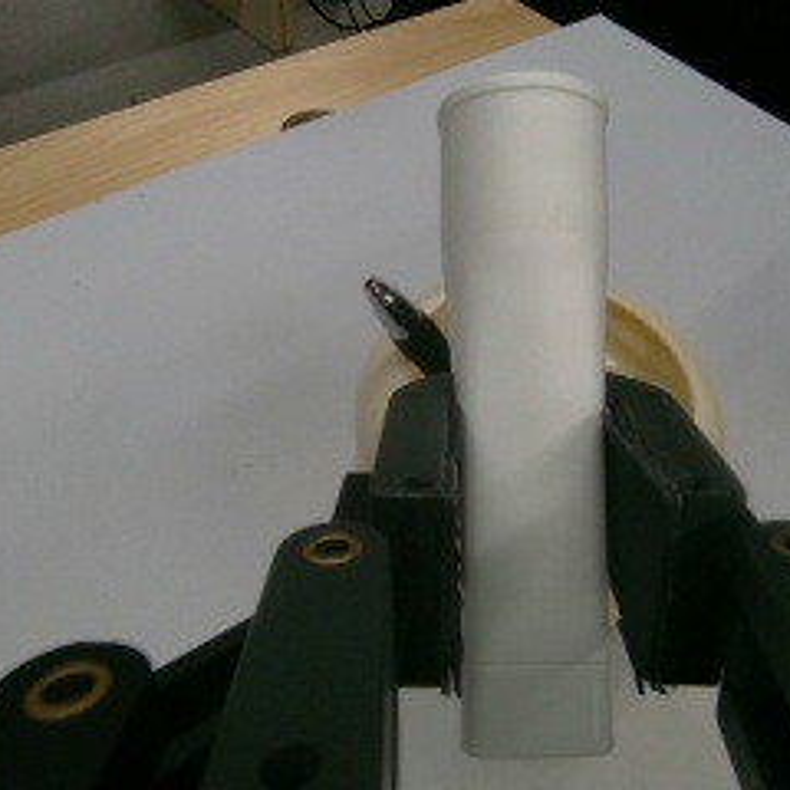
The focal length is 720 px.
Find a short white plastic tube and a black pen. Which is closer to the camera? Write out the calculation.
Short white plastic tube: pixel (521, 120), depth ≈ 8.3 cm
Black pen: pixel (413, 334), depth ≈ 17.5 cm
Compare the depths: 8.3 < 17.5
Answer: short white plastic tube
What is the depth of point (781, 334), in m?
0.364
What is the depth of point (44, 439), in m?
0.273
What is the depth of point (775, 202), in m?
0.438
